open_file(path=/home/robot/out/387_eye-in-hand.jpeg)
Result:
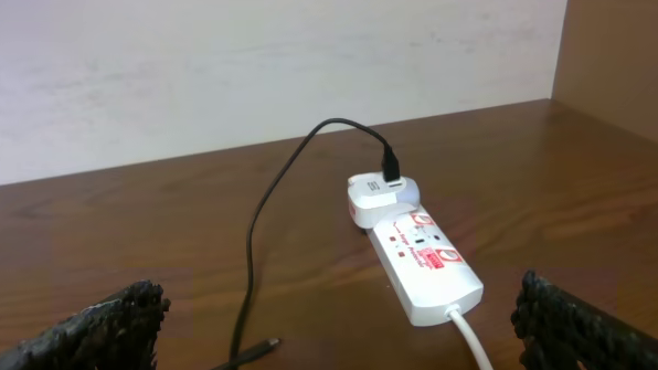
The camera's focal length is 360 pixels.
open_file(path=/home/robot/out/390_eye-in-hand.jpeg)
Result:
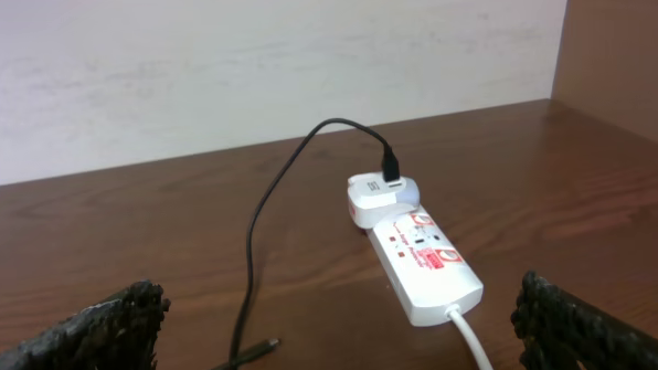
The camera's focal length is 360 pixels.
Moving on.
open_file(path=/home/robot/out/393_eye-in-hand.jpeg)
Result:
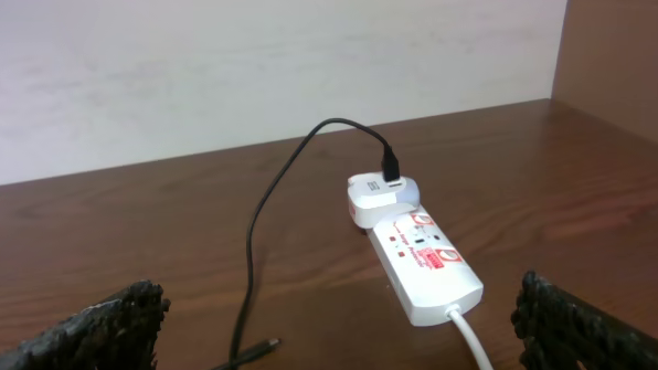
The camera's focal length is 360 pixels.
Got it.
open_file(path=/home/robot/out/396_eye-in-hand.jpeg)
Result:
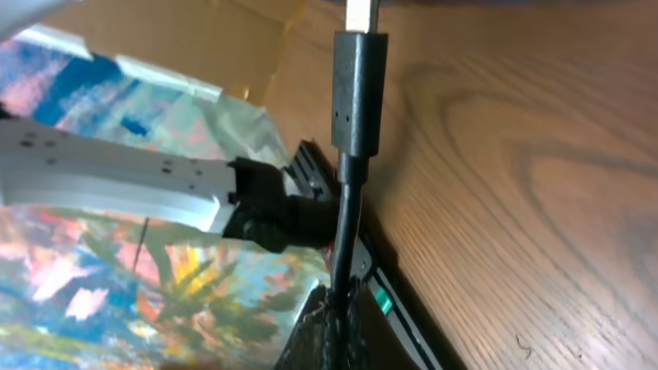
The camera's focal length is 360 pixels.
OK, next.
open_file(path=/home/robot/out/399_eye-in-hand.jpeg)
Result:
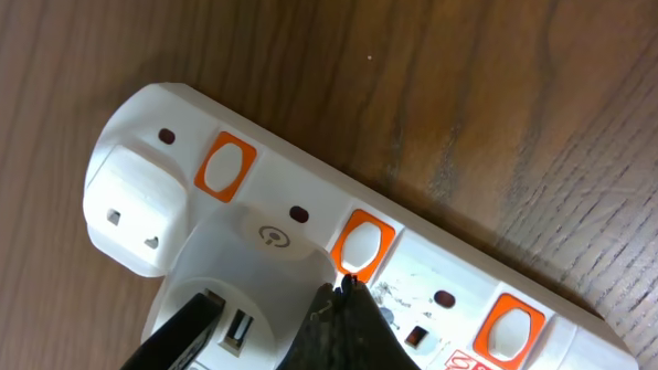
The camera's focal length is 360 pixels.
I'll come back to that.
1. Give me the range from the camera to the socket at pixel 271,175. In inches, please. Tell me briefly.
That's 4.9 in.
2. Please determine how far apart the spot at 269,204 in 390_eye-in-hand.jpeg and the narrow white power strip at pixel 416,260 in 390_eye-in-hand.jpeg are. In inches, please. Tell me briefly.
I'd say 8.3 in.
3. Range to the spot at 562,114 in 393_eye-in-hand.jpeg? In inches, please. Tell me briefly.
The depth is 23.9 in.
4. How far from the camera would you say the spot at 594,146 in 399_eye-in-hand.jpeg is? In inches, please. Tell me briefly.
Its depth is about 4.5 in.
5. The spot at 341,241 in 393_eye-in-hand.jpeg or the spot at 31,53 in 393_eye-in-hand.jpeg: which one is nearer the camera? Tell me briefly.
The spot at 341,241 in 393_eye-in-hand.jpeg, by the look of it.
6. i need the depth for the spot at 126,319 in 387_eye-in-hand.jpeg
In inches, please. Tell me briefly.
Roughly 3.3 in from the viewpoint.
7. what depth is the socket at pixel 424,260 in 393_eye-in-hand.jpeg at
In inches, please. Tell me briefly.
The camera is 12.0 in from the socket at pixel 424,260 in 393_eye-in-hand.jpeg.
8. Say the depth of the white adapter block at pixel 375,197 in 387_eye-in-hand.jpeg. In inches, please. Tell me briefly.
The white adapter block at pixel 375,197 in 387_eye-in-hand.jpeg sits about 13.7 in away.
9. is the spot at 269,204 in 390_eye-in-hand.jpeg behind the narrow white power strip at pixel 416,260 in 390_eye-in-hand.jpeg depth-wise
yes
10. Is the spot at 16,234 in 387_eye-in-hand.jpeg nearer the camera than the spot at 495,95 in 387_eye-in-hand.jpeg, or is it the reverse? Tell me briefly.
Looks like the spot at 16,234 in 387_eye-in-hand.jpeg.
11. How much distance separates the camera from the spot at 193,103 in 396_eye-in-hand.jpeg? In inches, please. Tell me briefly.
It's 34.8 in away.
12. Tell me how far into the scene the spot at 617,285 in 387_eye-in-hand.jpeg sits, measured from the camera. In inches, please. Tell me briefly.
I'd estimate 11.7 in.
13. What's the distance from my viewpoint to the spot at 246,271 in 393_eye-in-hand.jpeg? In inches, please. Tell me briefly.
Somewhere near 14.0 in.
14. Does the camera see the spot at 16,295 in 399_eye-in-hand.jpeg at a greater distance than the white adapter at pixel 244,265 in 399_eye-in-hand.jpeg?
yes
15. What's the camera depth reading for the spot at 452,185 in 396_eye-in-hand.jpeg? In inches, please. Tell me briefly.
Roughly 13.4 in from the viewpoint.
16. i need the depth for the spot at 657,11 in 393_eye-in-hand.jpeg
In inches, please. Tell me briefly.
Close to 18.4 in.
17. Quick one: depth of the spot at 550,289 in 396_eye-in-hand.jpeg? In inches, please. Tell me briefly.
I'd estimate 9.7 in.
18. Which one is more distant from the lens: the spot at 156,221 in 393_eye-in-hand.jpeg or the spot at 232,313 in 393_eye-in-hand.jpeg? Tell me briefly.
The spot at 156,221 in 393_eye-in-hand.jpeg, I'd say.
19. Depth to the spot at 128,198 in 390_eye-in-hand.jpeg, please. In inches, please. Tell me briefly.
Somewhere near 19.7 in.
